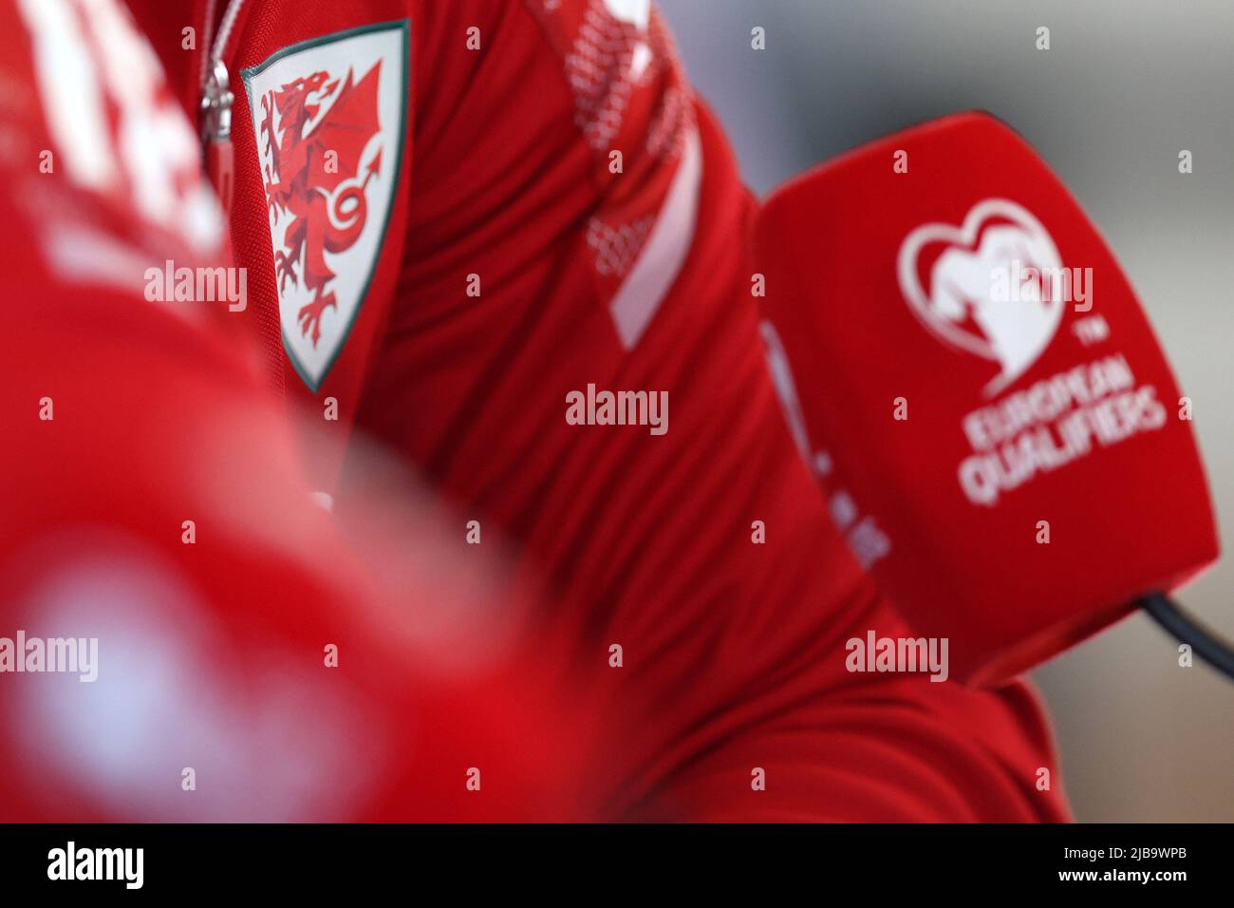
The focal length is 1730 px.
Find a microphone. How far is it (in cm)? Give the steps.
Location: (981, 394)
Endpoints: (852, 152), (1233, 676)
Apparent size = √((1233 − 852)² + (676 − 152)²) = 648 px
True size ≈ 13.2 cm
Depth = focal length × true size / apparent size = 1730 × 13.2 / 648 = 35.2 cm
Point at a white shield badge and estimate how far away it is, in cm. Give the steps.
Location: (329, 176)
Endpoints: (311, 387), (345, 31)
Apparent size = √((345 − 311)² + (387 − 31)²) = 358 px
True size ≈ 8.9 cm
Depth = focal length × true size / apparent size = 1730 × 8.9 / 358 = 43.0 cm
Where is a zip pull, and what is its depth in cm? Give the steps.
Location: (218, 132)
Endpoints: (215, 60), (223, 214)
Apparent size = √((223 − 215)² + (214 − 60)²) = 154 px
True size ≈ 3.2 cm
Depth = focal length × true size / apparent size = 1730 × 3.2 / 154 = 35.9 cm
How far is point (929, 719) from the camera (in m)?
0.43
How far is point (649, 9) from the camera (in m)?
0.45
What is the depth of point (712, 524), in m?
0.45
